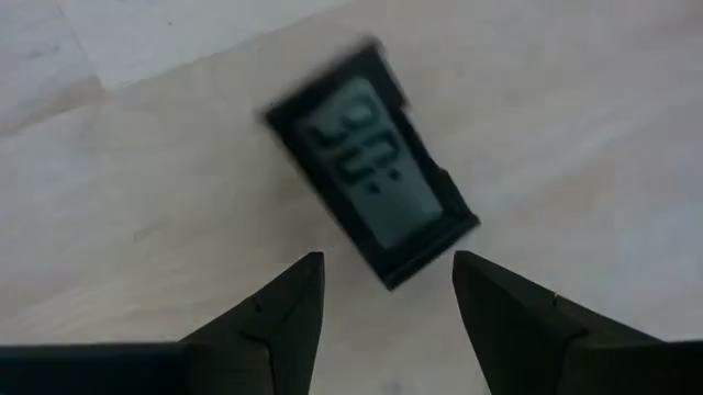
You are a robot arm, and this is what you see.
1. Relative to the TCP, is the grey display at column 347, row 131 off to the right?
no
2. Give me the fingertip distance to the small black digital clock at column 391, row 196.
1 in
